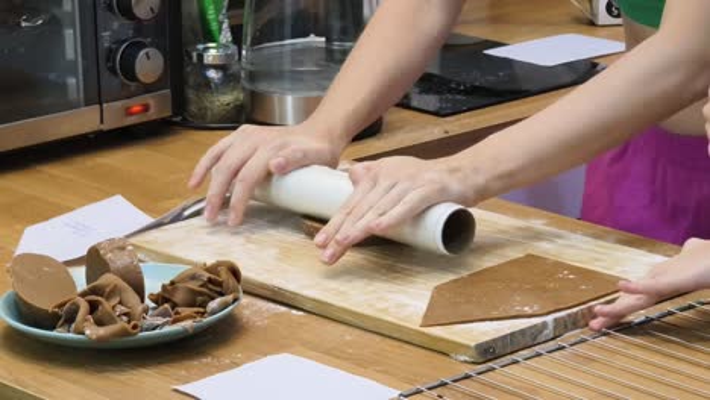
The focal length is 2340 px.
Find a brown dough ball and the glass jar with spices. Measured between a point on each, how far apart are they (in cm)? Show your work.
Brown dough ball: pixel (40, 288), depth ≈ 221.8 cm
Glass jar with spices: pixel (213, 85), depth ≈ 301.6 cm
Offset across the image ≈ 25.9 cm
Depth offset = 301.6 − 221.8 = 79.8 cm
Distance = √(offset across the image² + depth offset²) = √(25.9² + 79.8²) = 83.9 cm
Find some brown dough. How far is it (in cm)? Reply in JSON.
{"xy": [516, 291], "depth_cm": 228.2}
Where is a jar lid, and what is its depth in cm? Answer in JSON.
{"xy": [214, 53], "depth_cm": 298.3}
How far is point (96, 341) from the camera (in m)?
2.146
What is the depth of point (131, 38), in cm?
294.5
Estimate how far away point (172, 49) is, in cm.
303.9
